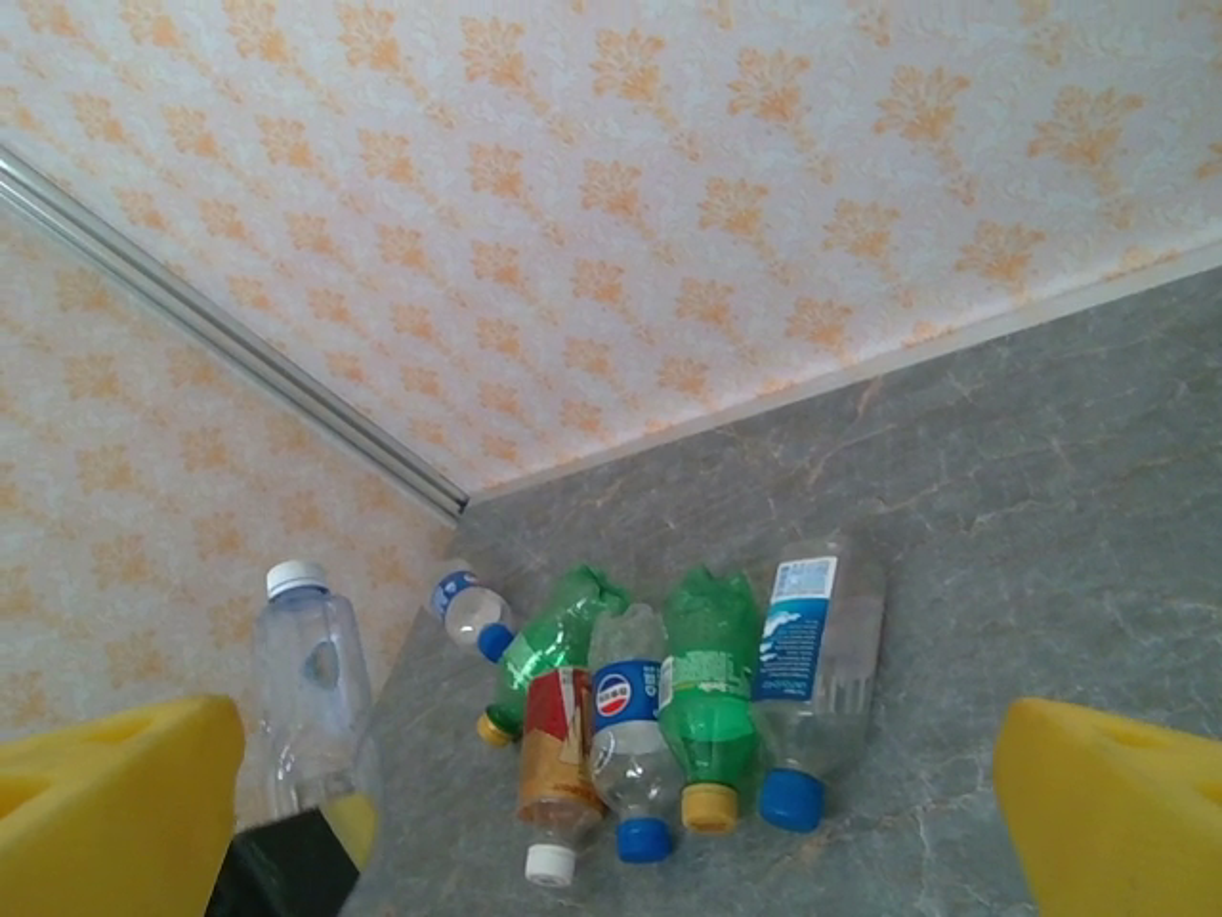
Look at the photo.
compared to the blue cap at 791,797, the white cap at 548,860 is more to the left in this shot.
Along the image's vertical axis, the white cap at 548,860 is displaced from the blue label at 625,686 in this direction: down.
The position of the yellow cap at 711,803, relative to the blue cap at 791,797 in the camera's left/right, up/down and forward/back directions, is 0.037 meters left, 0.016 meters down and 0.027 meters forward.
